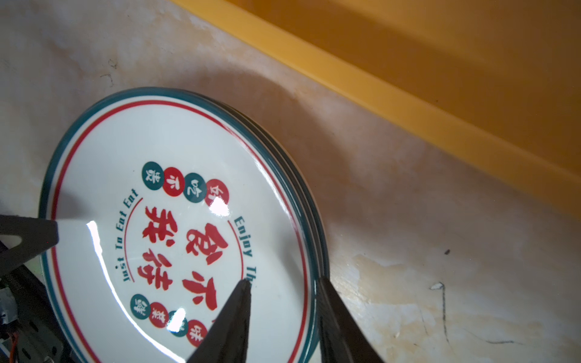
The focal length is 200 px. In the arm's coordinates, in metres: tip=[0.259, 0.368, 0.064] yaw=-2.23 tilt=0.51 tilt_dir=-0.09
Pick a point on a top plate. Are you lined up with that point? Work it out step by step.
Top plate: at (172, 202)
Where the gripper would land: (289, 271)
Offset right in the image ≈ -0.080 m
Offset up in the image ≈ 0.030 m
Image right, in the arm's axes = (cos(yaw), sin(yaw)) = (cos(-2.23), sin(-2.23)) = (-0.612, -0.790)
Image up, in the arm's axes = (-sin(yaw), cos(yaw)) = (0.790, -0.612)
Move = offset right × image right + offset up × image up = -0.080 × (-0.612, -0.790) + 0.030 × (0.790, -0.612) = (0.073, 0.045) m
New position = tip + move = (0.259, 0.368) + (0.073, 0.045) = (0.332, 0.413) m
Distance to move = √(0.073² + 0.045²) = 0.086 m
Lined up (within 0.02 m)? 0.086 ≥ 0.02, so no
